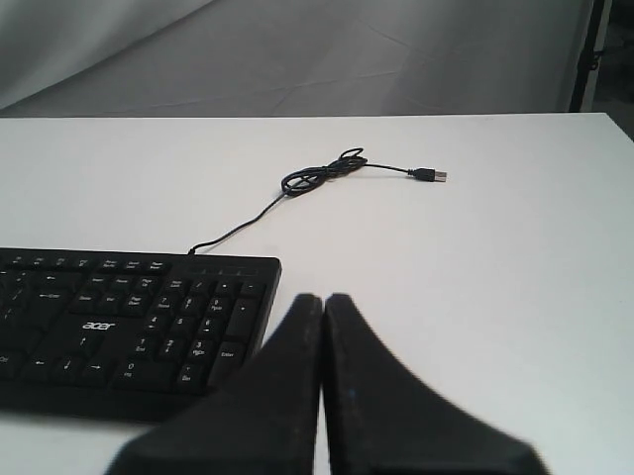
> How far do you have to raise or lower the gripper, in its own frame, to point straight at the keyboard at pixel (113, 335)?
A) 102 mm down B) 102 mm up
A
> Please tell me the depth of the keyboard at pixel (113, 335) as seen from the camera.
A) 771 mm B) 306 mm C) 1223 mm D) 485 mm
B
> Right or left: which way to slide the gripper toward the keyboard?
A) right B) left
B
